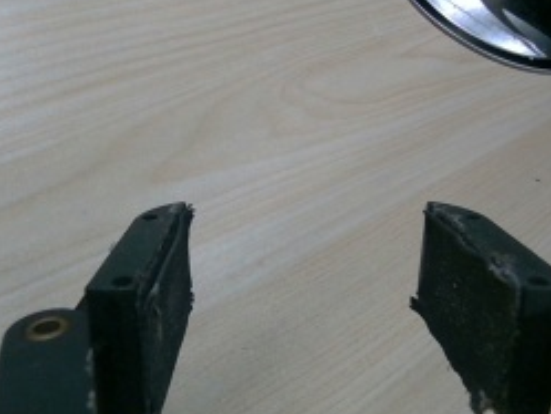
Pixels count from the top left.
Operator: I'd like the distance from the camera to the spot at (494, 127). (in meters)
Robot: Looks like 0.258 meters.
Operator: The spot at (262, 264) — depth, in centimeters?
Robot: Looks like 17.8 centimeters.
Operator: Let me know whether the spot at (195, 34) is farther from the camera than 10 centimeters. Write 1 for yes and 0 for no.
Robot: 1
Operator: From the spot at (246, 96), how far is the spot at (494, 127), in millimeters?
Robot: About 136 millimeters, straight-line.
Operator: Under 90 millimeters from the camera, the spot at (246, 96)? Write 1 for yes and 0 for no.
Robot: 0
